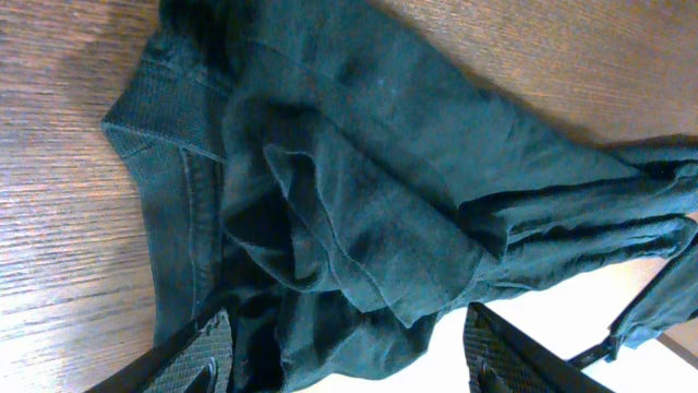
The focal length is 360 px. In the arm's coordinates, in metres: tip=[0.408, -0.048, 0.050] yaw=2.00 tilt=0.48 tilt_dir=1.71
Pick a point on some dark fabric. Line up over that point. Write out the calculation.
Dark fabric: pixel (364, 195)
Where the gripper would land: (314, 266)
Gap right in the picture ≈ 0.025 m
Gap up in the picture ≈ 0.011 m
Picture right, in the arm's axes = (cos(yaw), sin(yaw)) = (cos(2.00), sin(2.00)) = (-0.416, 0.909)
Picture up, in the arm's axes = (-sin(yaw), cos(yaw)) = (-0.909, -0.416)
Move = gap right × picture right + gap up × picture up = 0.025 × (-0.416, 0.909) + 0.011 × (-0.909, -0.416) = (-0.020, 0.018) m
Target = tip + move = (0.408, -0.048) + (-0.020, 0.018) = (0.388, -0.030) m
Distance to move = √((-0.020)² + 0.018²) = 0.027 m
Already lined up (within 0.02 m)? 0.027 ≥ 0.02, so no
